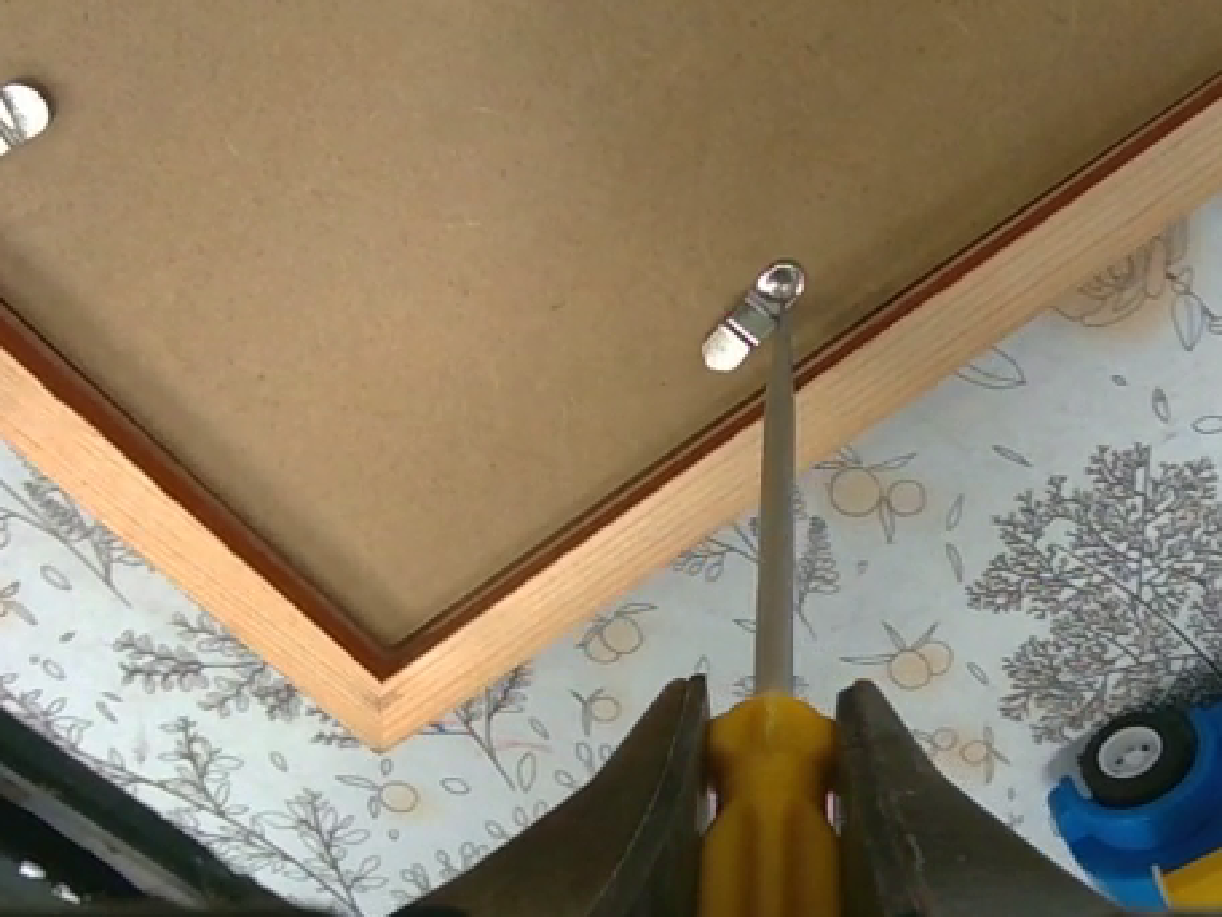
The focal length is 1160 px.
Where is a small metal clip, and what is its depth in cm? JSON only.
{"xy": [746, 325], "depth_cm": 21.4}
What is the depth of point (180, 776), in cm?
26.4
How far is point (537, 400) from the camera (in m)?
0.217
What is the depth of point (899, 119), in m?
0.198
